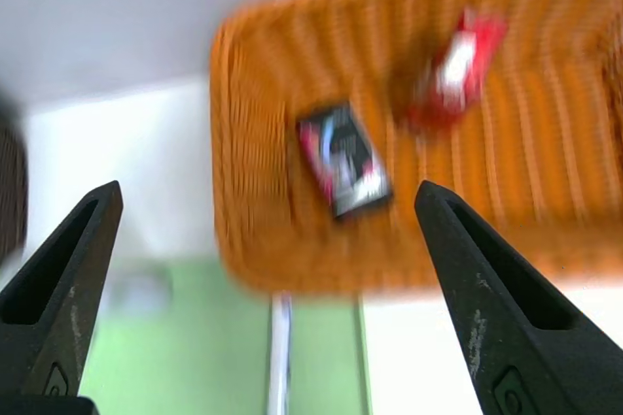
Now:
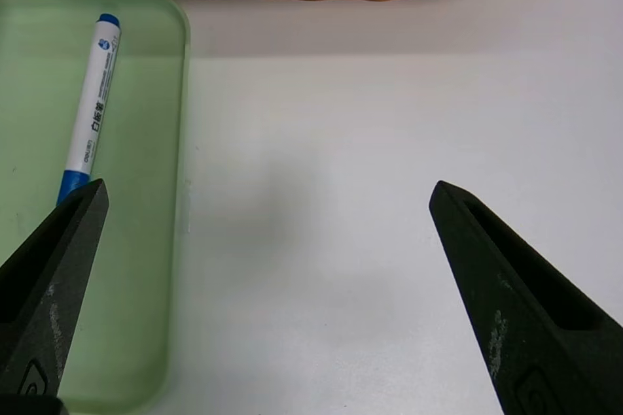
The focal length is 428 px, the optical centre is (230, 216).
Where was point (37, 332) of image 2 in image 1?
on the gripper
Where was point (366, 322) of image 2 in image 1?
out of view
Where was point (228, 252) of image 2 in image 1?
out of view
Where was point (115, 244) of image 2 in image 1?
out of view
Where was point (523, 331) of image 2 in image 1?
on the gripper
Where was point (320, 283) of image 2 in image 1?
out of view
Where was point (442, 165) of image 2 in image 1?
out of view
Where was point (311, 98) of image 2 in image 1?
hidden
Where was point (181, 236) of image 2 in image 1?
out of view
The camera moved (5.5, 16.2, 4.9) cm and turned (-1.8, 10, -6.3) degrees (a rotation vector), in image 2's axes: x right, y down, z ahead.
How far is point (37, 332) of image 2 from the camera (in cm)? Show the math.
In image 1: it moves with the camera, so can't triangulate
Depth: about 8.1 cm
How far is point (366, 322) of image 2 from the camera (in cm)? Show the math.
In image 1: out of view, so can't triangulate
Depth: about 25.0 cm
